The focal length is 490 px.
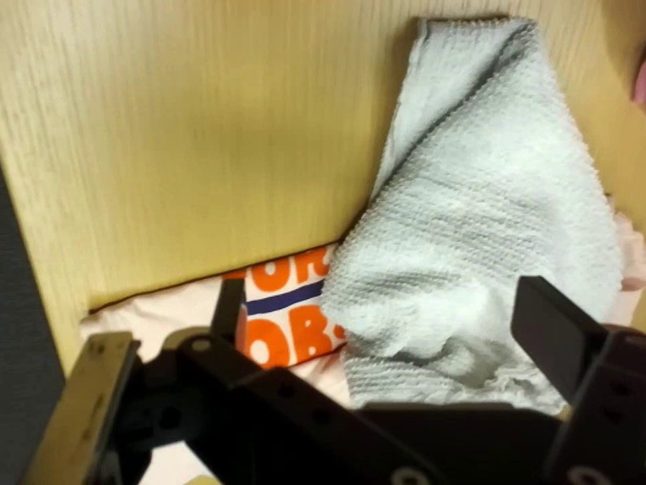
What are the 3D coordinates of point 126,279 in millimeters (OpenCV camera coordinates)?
(-139, 26, 342)

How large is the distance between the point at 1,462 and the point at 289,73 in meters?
1.757

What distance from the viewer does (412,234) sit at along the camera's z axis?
1.022 feet

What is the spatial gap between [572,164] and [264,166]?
7.59 inches

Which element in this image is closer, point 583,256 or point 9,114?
point 9,114

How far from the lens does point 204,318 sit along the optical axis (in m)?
0.360

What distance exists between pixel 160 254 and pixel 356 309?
14.0 centimetres

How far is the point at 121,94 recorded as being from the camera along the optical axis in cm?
28.4

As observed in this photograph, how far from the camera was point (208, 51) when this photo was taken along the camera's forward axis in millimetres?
280

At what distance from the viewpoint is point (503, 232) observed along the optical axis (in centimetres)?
31.6

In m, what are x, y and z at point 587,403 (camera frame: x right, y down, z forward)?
(0.045, 0.027, 0.087)

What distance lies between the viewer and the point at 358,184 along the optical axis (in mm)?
333

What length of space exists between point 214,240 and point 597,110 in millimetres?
266

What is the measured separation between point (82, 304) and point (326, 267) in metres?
0.177

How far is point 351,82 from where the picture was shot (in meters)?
0.299

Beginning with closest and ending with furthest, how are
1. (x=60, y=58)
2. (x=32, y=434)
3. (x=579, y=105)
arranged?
1. (x=60, y=58)
2. (x=579, y=105)
3. (x=32, y=434)

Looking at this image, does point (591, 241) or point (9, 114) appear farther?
point (591, 241)

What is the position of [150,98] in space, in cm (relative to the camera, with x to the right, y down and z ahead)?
(-10.2, -8.5, 28.7)

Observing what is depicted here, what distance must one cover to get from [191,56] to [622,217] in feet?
1.048

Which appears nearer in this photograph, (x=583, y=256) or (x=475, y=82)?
(x=475, y=82)

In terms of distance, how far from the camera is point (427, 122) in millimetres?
307

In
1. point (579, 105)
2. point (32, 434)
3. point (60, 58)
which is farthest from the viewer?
point (32, 434)

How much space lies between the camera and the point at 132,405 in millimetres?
100
